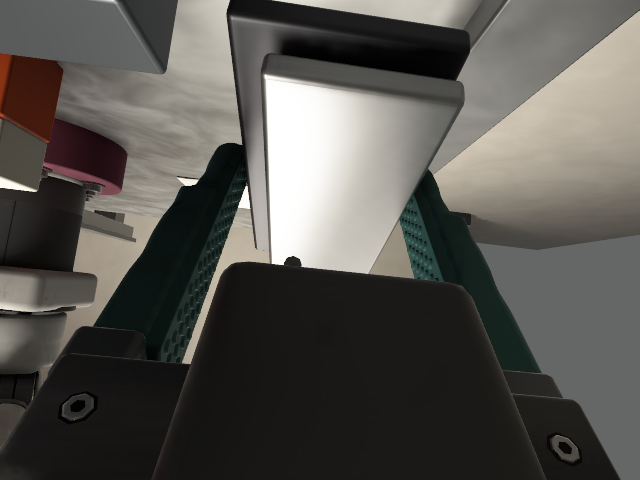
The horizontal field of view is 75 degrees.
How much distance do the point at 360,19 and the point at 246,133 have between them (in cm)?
5.3

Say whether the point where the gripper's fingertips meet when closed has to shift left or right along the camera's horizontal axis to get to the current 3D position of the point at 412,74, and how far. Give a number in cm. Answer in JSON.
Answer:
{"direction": "right", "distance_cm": 2.1}

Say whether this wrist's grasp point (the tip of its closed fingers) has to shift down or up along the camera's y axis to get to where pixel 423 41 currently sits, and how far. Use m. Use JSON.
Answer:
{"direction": "up", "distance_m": 0.021}

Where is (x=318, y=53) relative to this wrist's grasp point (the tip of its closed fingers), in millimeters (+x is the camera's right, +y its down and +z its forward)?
(-2, -21, -61)

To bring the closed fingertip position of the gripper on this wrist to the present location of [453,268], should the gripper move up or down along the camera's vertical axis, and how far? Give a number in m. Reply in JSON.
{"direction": "down", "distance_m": 0.034}

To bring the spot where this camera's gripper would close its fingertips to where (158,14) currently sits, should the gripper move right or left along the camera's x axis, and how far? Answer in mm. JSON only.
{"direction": "left", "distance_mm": 46}

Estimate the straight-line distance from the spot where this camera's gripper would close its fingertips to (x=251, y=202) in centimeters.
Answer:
3.4

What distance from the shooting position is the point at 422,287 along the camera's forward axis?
0.050 meters

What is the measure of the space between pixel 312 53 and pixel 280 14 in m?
0.012

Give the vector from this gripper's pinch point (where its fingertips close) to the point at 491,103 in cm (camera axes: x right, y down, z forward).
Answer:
(9.6, -5.1, 7.2)

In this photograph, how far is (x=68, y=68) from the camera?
29.4 cm

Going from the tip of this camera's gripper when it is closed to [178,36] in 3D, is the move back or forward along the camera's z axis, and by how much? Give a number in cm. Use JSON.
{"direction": "forward", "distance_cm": 7.2}

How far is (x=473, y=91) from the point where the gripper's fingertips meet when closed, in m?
0.116

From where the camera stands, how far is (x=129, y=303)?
85mm

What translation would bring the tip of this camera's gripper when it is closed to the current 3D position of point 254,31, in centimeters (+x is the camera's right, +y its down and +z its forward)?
(-1.7, -2.4, -6.5)

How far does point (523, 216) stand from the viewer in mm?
4342

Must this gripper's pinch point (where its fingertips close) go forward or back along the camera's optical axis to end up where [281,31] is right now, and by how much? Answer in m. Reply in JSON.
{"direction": "back", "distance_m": 0.066}

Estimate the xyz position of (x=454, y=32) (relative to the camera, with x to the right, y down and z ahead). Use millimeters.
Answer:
(33, -51, 102)

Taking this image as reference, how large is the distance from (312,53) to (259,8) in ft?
0.053

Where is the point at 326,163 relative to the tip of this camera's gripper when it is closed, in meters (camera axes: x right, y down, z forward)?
(0.001, 0.003, -0.040)
